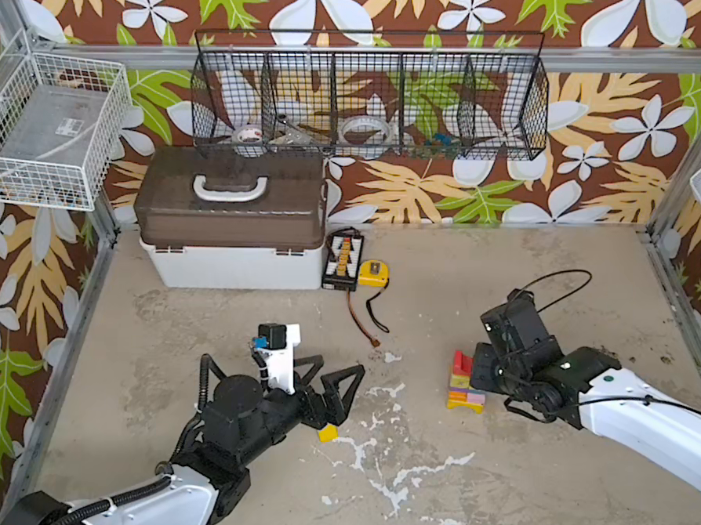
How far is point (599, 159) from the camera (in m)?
1.14
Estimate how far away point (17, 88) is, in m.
0.88
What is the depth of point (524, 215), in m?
1.25
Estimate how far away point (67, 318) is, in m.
1.11
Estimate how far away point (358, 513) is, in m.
0.86
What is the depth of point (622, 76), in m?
0.99
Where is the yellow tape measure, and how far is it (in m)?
(373, 272), 1.127 m
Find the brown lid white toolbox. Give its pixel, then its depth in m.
(219, 219), 0.973 m
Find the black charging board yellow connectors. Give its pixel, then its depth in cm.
(345, 247), 117.3 cm
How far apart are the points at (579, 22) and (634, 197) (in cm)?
44.4
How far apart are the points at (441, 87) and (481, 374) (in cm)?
49.5
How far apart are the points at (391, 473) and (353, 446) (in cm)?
7.4
